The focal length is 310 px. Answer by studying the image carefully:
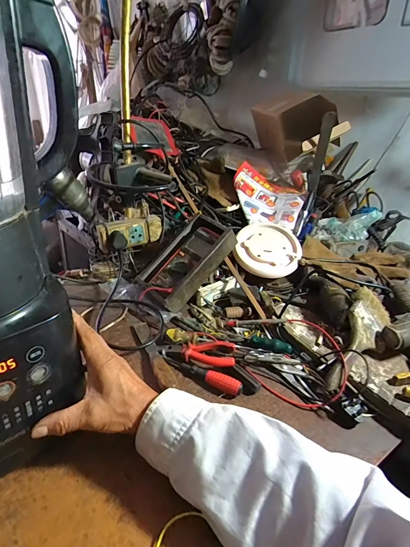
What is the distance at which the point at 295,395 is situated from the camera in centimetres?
48.5

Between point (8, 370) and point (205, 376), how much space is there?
27.5 centimetres

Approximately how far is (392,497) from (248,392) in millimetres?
219

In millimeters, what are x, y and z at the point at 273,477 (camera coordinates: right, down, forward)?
(66, 196, 300)

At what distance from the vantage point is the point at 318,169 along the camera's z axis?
92.5 centimetres

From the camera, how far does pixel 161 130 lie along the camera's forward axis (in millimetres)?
924

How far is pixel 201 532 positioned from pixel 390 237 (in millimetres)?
1023

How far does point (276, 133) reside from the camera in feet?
3.096

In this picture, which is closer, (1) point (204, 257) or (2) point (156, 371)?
(2) point (156, 371)

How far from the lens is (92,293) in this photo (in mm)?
662

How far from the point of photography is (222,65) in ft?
3.805

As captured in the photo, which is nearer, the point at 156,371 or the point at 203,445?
the point at 203,445

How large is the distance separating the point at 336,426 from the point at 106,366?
1.097ft

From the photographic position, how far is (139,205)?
0.735 meters

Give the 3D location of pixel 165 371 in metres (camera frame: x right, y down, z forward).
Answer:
(-0.059, 0.148, 0.472)

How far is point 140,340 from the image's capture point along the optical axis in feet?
1.788

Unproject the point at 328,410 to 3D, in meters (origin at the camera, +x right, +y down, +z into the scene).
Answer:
(0.183, 0.204, 0.464)

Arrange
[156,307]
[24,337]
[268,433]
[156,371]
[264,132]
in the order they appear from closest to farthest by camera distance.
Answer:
[24,337] < [268,433] < [156,371] < [156,307] < [264,132]

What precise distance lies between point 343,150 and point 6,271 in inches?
45.66

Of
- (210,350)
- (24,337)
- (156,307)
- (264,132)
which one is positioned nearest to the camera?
(24,337)

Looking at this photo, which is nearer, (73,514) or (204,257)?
(73,514)

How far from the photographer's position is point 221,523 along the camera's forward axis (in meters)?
0.296

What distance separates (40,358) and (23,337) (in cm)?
3.0
